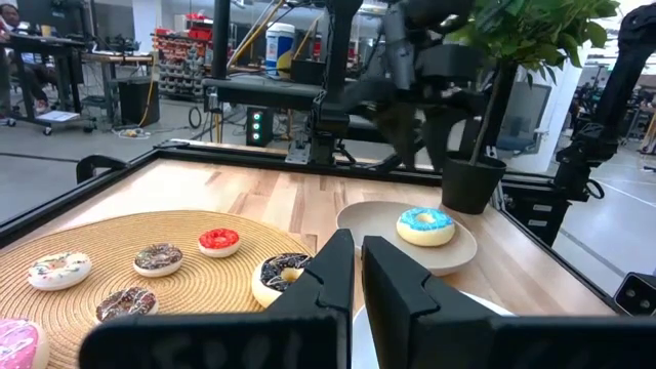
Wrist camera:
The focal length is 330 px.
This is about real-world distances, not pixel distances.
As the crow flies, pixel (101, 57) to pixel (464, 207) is four hundred fifty-eight centimetres.
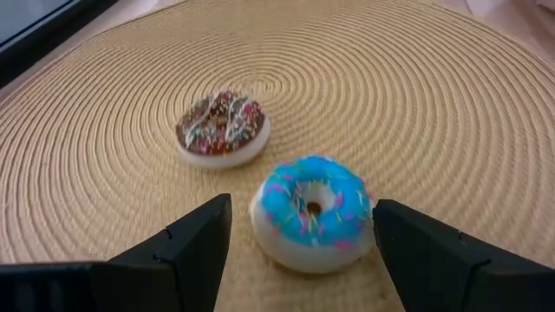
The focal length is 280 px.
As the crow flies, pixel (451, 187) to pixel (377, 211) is five centimetres.
